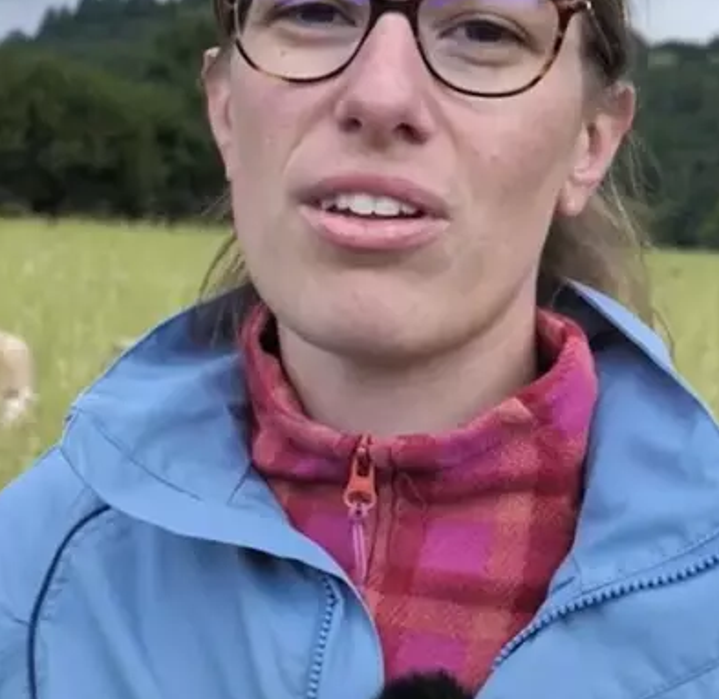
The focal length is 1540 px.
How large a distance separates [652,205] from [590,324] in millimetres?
380

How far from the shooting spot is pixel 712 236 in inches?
109

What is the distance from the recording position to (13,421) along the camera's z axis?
2.07 metres

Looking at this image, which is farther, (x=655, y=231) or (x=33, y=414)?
(x=33, y=414)

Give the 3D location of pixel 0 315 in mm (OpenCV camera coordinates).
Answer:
(-537, -51, 2329)

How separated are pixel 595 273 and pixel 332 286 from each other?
28cm

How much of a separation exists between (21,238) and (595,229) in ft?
4.89

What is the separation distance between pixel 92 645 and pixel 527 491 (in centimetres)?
25

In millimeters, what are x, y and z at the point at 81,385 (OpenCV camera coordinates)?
(-394, 51, 2201)

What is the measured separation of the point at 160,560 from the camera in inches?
33.2

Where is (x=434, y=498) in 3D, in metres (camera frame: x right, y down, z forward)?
(0.04, 0.08, 0.84)

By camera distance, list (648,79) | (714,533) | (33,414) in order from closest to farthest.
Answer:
(714,533), (648,79), (33,414)

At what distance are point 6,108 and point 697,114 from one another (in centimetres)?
113

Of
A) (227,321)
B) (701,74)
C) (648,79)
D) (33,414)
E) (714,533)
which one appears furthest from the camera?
(701,74)

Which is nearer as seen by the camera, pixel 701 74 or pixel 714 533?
pixel 714 533

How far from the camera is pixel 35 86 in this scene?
2.18 m

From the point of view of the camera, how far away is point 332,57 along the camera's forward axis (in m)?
0.79

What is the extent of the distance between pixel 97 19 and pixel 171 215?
321 millimetres

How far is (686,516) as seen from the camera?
80 centimetres

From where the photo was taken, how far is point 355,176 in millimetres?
771

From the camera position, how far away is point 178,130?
231 cm

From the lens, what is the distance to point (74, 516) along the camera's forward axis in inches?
34.2

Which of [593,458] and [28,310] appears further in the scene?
[28,310]
